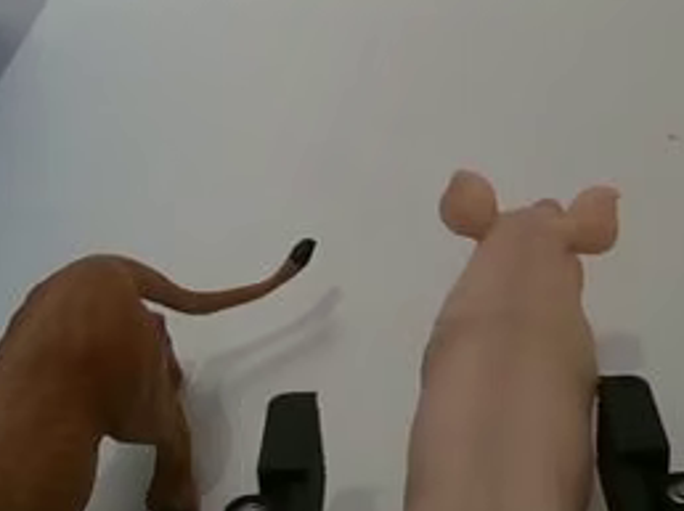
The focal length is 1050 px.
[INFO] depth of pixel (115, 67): 0.282 m
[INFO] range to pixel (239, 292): 0.213 m
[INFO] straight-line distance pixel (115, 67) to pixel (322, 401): 0.119 m
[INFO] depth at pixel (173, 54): 0.282 m
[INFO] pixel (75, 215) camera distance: 0.252 m
